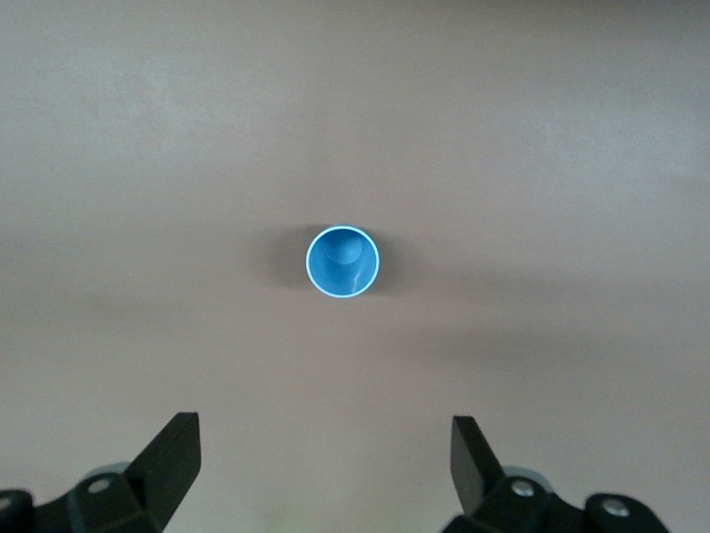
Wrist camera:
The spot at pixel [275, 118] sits 21 in from the camera.
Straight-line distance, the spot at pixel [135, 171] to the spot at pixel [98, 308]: 8 in.
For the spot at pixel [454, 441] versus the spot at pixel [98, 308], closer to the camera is the spot at pixel [454, 441].
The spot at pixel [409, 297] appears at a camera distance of 23 in.
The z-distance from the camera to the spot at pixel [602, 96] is 21 in.
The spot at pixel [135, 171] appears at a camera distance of 21 in.
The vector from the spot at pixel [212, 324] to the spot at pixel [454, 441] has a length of 20 in.
